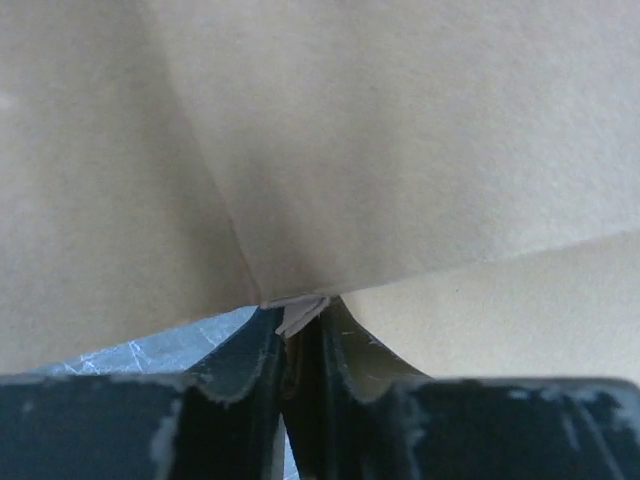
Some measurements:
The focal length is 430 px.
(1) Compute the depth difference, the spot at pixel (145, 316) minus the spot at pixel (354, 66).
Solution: 0.037 metres
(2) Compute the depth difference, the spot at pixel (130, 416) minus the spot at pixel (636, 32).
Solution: -0.090 metres
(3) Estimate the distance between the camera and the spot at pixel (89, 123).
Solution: 0.138 metres
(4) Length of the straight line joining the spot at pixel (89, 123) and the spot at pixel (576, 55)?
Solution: 0.149 metres
